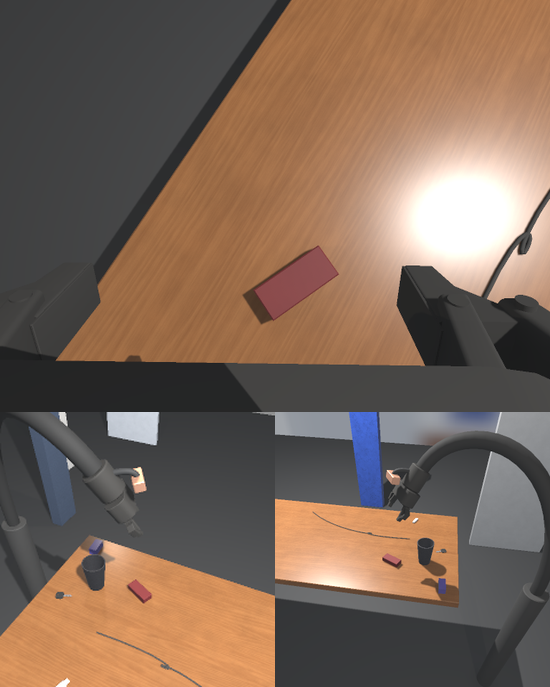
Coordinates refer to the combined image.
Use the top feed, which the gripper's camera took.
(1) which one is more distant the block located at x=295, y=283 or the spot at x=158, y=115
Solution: The spot at x=158, y=115.
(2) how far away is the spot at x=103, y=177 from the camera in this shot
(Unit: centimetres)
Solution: Roughly 119.5 centimetres.
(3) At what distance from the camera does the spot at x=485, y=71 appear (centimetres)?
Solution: Roughly 40.0 centimetres.
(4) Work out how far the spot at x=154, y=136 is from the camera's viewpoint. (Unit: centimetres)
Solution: Roughly 122.8 centimetres.
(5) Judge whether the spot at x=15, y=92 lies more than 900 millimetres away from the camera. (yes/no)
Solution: Yes.
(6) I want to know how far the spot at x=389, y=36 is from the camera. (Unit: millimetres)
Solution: Roughly 410 millimetres.
